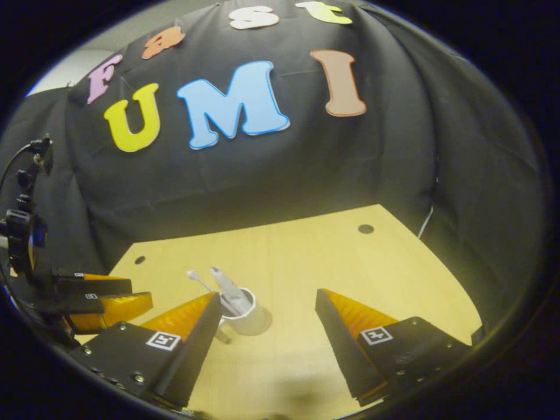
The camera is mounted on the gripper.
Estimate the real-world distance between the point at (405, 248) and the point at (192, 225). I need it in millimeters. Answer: 725
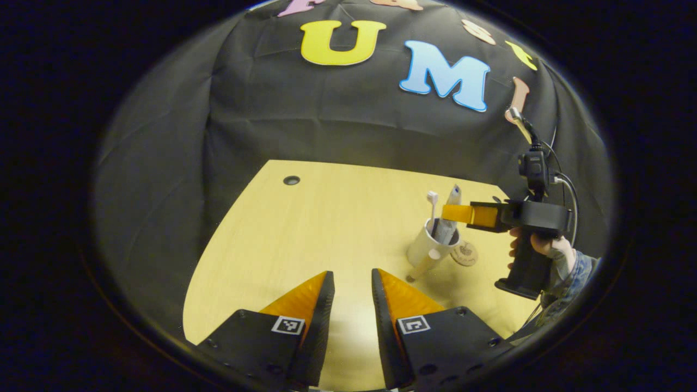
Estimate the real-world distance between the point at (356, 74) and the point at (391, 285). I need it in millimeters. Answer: 686
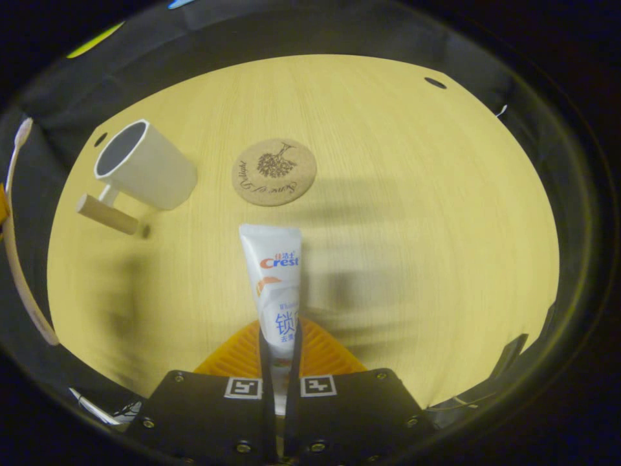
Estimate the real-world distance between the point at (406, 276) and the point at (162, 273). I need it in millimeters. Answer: 239
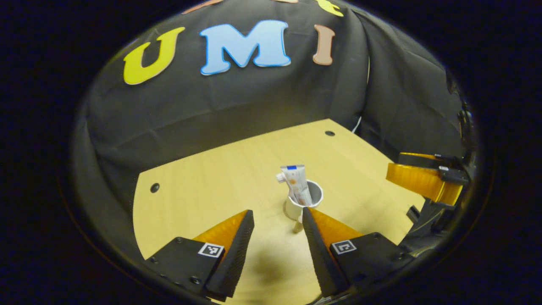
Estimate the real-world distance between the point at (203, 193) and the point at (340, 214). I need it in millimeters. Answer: 424
